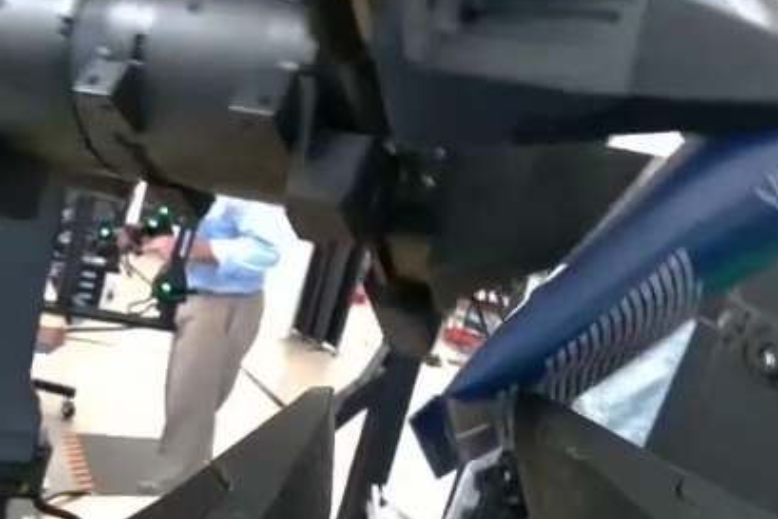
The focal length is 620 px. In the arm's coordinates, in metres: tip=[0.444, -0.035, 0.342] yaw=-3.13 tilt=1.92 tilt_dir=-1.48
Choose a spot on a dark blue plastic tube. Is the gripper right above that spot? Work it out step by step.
Dark blue plastic tube: pixel (670, 259)
Spot straight below the gripper: (426, 428)
Gap right in the picture ≈ 0.035 m
Gap up in the picture ≈ -0.002 m
Picture right, in the arm's axes = (cos(yaw), sin(yaw)) = (cos(-3.13), sin(-3.13)) = (-1.000, -0.012)
Picture up, in the arm's axes = (-sin(yaw), cos(yaw)) = (0.012, -1.000)
Move = gap right × picture right + gap up × picture up = 0.035 × (-1.000, -0.012) + (-0.002) × (0.012, -1.000) = (-0.035, 0.002) m
New position = tip + move = (0.444, -0.035) + (-0.035, 0.002) = (0.409, -0.033) m
Distance to move = √((-0.035)² + 0.002²) = 0.035 m
Lined up (within 0.02 m)? 0.035 ≥ 0.02, so no
